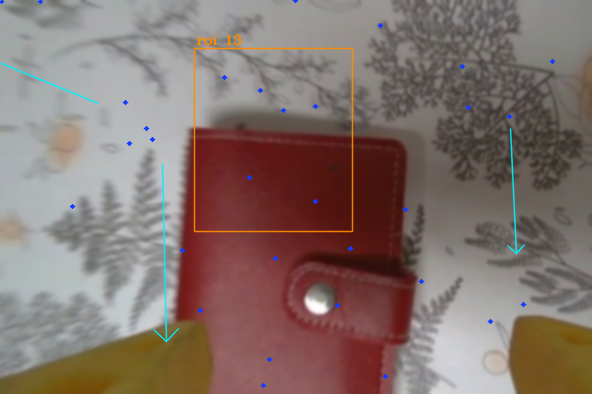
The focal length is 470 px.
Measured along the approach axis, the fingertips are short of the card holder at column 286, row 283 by 2.0 in.
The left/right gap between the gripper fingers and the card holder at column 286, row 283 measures 0.9 in to the left.
